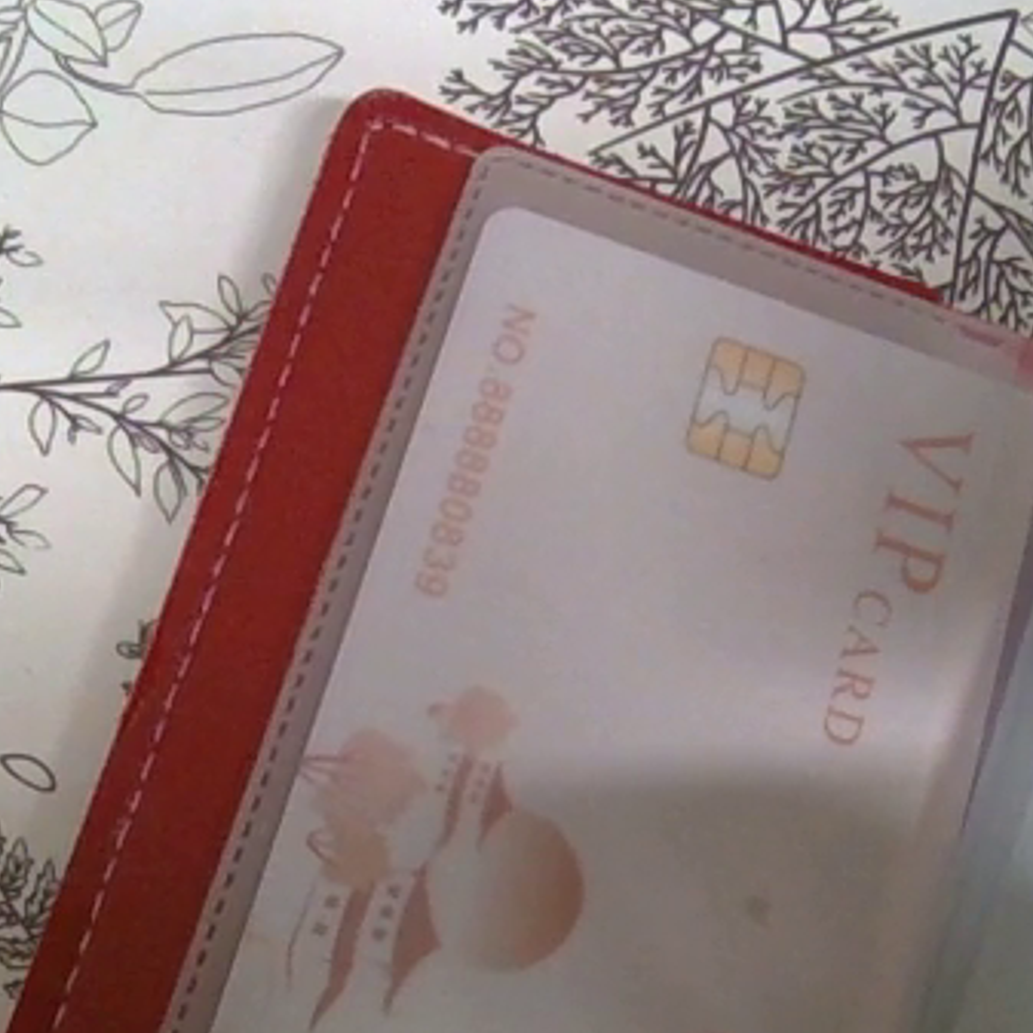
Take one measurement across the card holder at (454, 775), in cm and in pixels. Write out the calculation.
True size ≈ 6.8 cm
Edge pixels: (148, 664), (934, 951)
Size in pixels = √((934 − 148)² + (951 − 664)²) = 837 px
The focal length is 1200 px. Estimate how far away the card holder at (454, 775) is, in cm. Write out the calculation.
Depth = focal length × true size / size in pixels = 1200 × 6.8 / 837 = 9.7 cm
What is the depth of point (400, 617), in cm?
9.8
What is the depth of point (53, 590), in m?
0.10
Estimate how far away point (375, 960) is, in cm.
9.3
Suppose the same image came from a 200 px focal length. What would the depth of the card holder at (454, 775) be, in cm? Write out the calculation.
Depth = focal length × true size / size in pixels = 200 × 6.8 / 837 = 1.6 cm
